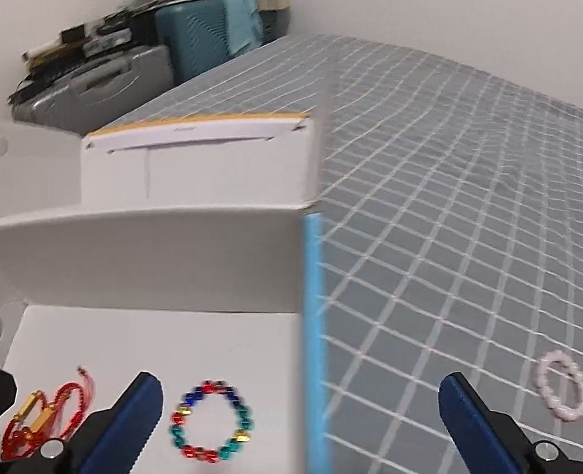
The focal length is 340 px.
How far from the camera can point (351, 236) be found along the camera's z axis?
387 mm

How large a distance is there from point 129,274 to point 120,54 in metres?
0.829

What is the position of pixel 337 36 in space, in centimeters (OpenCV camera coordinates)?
(15.1, -70.5, 104.7)

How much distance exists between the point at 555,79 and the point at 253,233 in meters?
1.069

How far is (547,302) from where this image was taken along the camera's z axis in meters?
0.310

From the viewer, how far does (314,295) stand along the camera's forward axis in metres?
0.176

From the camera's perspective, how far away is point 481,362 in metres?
0.258

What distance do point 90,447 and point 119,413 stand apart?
1.7 cm

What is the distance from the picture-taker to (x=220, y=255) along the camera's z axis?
0.251m

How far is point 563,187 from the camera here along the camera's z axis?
509 mm

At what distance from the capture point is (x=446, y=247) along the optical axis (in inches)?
14.86

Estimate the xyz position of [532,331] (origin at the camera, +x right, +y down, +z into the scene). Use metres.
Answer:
(0.248, 0.090, 0.280)

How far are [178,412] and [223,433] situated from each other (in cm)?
4.0

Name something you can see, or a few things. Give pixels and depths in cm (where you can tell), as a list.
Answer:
- grey checked bedspread [491,254]: 37.0 cm
- pale pink bead bracelet [563,393]
- multicoloured glass-bead bracelet [212,430]

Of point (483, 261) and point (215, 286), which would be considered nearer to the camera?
point (215, 286)

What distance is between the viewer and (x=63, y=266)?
0.858 ft

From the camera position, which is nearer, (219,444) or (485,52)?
(219,444)
